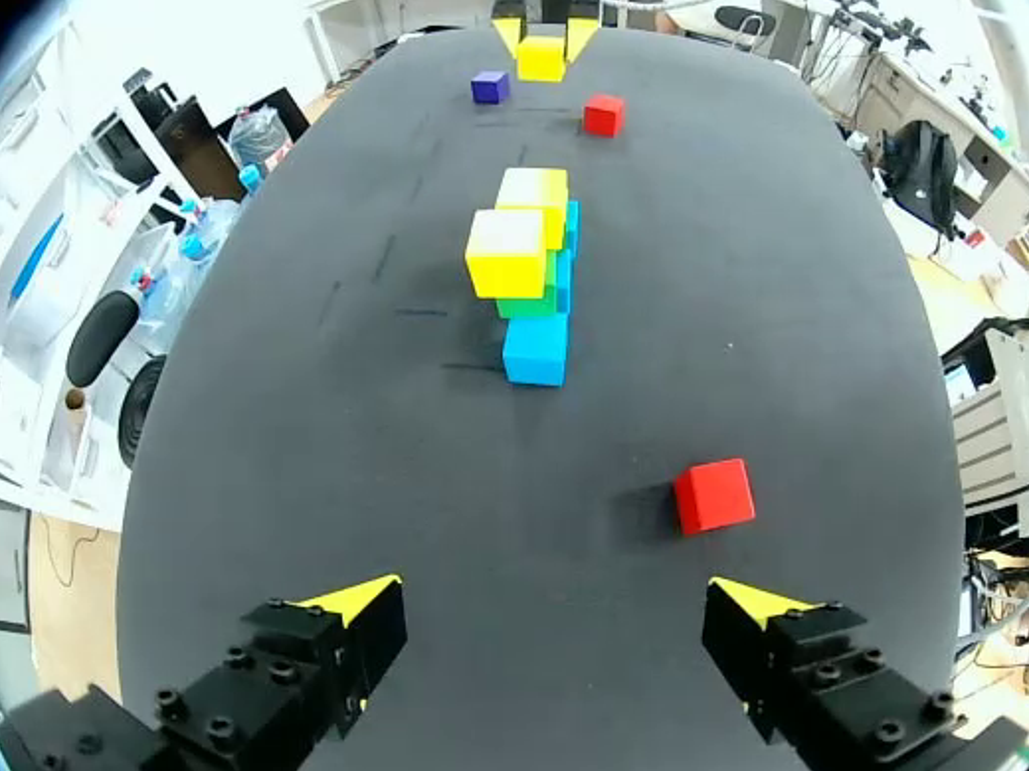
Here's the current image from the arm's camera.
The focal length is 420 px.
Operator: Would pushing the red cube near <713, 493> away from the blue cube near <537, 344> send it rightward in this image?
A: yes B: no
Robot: A: yes
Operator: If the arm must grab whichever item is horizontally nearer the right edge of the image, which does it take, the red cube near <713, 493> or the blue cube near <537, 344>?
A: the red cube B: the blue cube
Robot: A: the red cube
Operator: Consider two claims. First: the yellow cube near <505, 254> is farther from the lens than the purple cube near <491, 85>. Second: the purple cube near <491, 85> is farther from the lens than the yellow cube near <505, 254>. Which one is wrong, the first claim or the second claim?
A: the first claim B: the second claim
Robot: A: the first claim
